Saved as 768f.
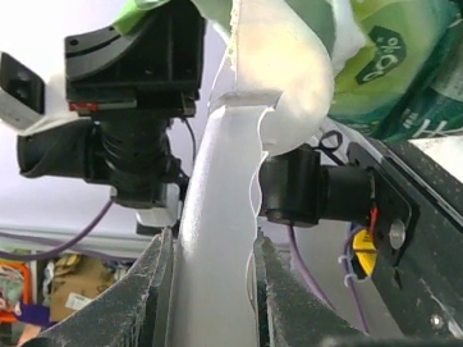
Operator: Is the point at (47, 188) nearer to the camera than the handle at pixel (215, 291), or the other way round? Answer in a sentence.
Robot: The handle at pixel (215, 291) and the point at (47, 188) differ in depth, and the closer of them is the handle at pixel (215, 291).
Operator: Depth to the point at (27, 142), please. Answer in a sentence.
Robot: The estimated depth of the point at (27, 142) from the camera is 16.9in.
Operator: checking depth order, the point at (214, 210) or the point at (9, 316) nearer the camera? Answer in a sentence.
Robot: Between the point at (214, 210) and the point at (9, 316), the one more in the foreground is the point at (214, 210).
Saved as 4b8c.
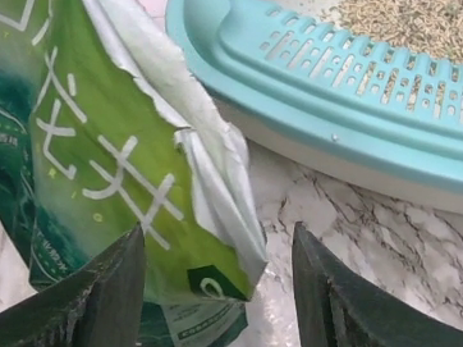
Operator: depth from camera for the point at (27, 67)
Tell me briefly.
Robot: The point at (27, 67) appears at a camera distance of 9.4in.
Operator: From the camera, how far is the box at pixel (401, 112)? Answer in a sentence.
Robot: Relative to the camera, the box at pixel (401, 112) sits at a depth of 10.9in.
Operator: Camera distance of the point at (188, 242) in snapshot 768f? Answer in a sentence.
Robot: Relative to the camera, the point at (188, 242) in snapshot 768f sits at a depth of 5.3in.
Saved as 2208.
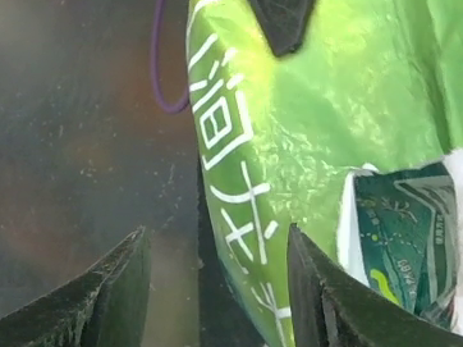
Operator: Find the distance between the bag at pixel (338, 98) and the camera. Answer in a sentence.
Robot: Measured from the camera, the bag at pixel (338, 98) is 7.9in away.
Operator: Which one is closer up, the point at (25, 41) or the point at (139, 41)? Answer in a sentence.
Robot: Of the point at (25, 41) and the point at (139, 41), the shallower in depth is the point at (139, 41).
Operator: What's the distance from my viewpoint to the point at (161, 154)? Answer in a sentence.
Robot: From the viewpoint of this photo, the point at (161, 154) is 17.8in away.
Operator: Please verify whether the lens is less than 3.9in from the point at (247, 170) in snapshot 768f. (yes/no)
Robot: no
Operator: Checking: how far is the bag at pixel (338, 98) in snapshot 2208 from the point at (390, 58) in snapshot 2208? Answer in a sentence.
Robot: The actual distance between the bag at pixel (338, 98) in snapshot 2208 and the point at (390, 58) in snapshot 2208 is close to 1.0in.
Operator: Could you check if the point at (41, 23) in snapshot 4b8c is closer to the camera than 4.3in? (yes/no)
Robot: no
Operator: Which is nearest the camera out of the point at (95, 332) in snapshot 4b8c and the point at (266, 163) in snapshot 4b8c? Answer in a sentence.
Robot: The point at (95, 332) in snapshot 4b8c and the point at (266, 163) in snapshot 4b8c differ in depth, and the closer of them is the point at (95, 332) in snapshot 4b8c.
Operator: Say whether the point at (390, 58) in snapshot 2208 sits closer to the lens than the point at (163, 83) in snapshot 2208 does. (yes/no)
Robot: yes
